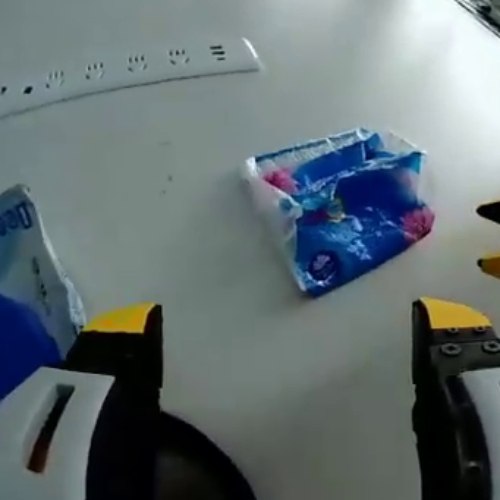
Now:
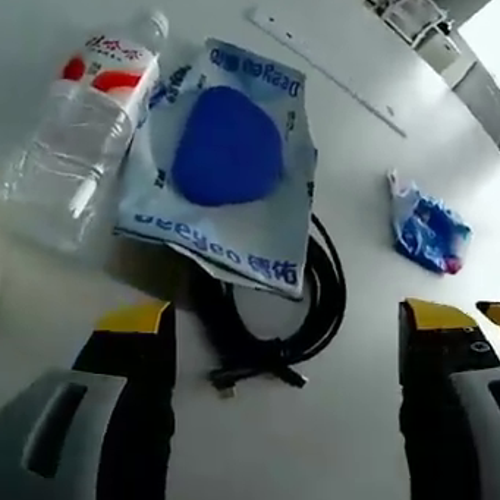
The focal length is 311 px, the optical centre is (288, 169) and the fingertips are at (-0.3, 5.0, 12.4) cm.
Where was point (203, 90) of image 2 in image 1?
out of view
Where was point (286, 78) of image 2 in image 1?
[9, 212]
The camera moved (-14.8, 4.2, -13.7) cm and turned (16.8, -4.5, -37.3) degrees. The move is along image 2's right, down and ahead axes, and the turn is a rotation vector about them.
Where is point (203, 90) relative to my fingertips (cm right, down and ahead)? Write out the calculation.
Match in image 1: out of view, so can't triangulate
Depth ≈ 23.3 cm
Right of the camera ≈ -6.7 cm
Down from the camera ≈ -6.3 cm
Offset = (right, down, depth) − fingertips = (-6.7, -6.3, 23.3) − (-0.3, 5.0, 12.4) = (-6.4, -11.3, 10.9) cm
Would the fingertips close on that exact spot? no
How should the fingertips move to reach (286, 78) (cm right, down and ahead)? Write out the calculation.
Match in image 1: (9, 212)
Lens distortion: too large to triangulate
Depth ≈ 27.8 cm
Right of the camera ≈ -0.1 cm
Down from the camera ≈ -8.4 cm
Offset = (right, down, depth) − fingertips = (-0.1, -8.4, 27.8) − (-0.3, 5.0, 12.4) = (0.2, -13.4, 15.4) cm
Would the fingertips close on that exact spot? no
